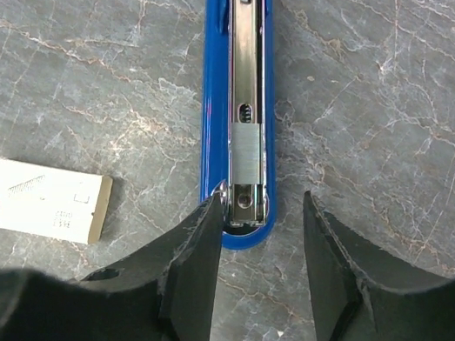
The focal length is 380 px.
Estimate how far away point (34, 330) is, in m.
0.033
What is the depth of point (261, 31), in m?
0.160
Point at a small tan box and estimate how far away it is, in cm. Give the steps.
Location: (30, 198)
Edge pixels: (33, 233), (44, 167)
Size in the image = sqrt((44 - 33)**2 + (233 - 167)**2) = 67 px
Actual size ~ 3.0 cm
Depth = focal length * actual size / size in the image = 380 * 3.0 / 67 = 17.0 cm
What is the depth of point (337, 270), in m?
0.077
